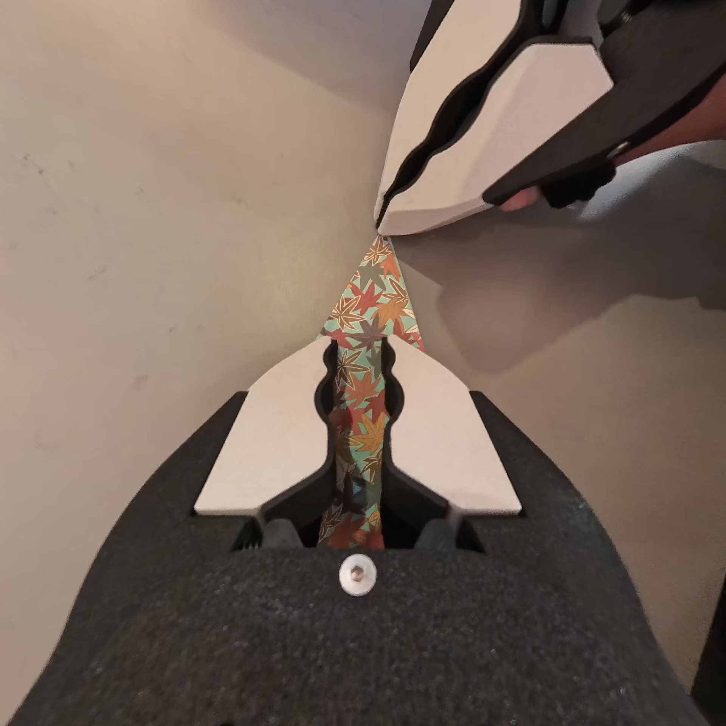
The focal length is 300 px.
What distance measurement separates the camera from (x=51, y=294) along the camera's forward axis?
14.4 centimetres

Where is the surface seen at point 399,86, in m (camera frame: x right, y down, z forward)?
(0.021, -0.157, 0.173)

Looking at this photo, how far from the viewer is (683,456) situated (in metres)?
0.147

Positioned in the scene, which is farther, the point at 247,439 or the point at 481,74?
the point at 481,74

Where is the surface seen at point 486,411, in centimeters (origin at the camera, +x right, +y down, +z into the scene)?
(3.5, 1.4, 8.6)

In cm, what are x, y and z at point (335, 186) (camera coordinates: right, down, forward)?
(-1.4, -9.4, 16.1)

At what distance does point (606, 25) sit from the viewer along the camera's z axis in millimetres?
80

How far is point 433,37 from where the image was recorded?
0.109 m

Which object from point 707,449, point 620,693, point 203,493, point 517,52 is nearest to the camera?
point 620,693

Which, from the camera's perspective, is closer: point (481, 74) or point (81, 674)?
point (81, 674)

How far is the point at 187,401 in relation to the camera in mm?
140

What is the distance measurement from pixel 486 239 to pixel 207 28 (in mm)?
197

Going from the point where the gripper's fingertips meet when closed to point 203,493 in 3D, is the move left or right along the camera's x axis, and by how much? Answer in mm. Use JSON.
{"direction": "left", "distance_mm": 33}

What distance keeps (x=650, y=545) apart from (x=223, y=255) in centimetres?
24.3

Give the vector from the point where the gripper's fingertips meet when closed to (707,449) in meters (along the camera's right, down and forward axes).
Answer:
(0.169, 0.052, 0.005)

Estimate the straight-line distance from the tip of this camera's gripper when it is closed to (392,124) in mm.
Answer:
126

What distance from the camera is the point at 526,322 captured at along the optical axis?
0.507 feet

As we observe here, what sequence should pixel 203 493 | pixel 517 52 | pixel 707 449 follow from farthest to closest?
pixel 707 449 → pixel 517 52 → pixel 203 493

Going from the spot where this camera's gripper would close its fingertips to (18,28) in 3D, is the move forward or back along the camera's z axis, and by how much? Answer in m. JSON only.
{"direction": "forward", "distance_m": 0.022}

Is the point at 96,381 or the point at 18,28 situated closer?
the point at 96,381

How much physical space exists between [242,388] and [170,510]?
84 mm

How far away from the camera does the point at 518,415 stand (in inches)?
5.77

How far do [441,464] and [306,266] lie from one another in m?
0.119

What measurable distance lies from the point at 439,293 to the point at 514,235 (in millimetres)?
53

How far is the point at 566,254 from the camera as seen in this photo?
16.2cm

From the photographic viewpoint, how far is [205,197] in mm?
156

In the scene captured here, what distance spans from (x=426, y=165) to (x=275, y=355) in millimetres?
103
